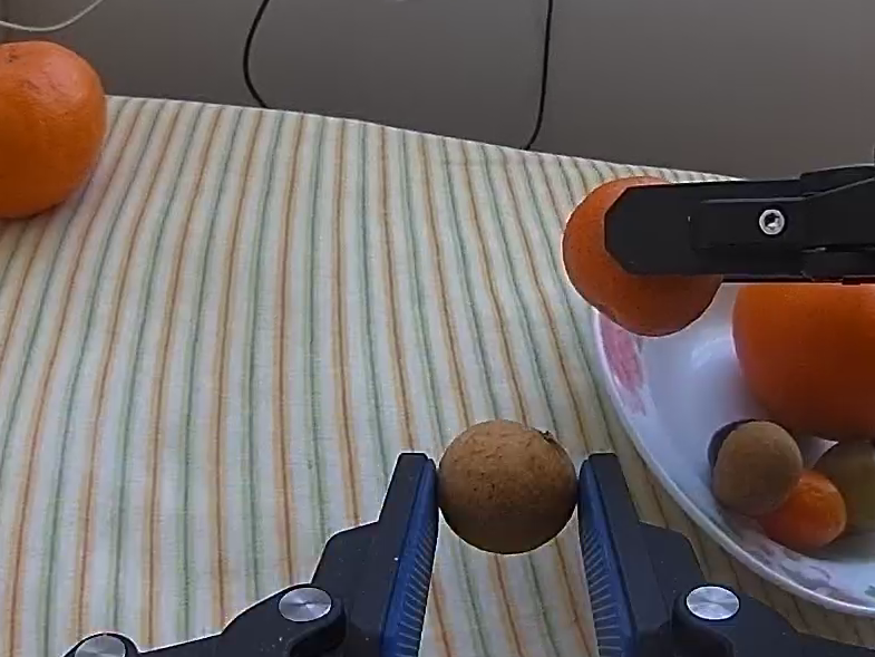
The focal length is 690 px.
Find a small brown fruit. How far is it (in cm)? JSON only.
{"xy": [506, 490], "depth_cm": 11.1}
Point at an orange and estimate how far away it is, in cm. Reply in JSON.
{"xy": [17, 122], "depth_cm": 17.4}
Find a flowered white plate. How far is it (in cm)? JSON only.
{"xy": [673, 389], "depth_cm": 22.3}
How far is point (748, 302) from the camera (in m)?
0.223
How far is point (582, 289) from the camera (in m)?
0.150
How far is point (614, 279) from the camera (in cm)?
14.2
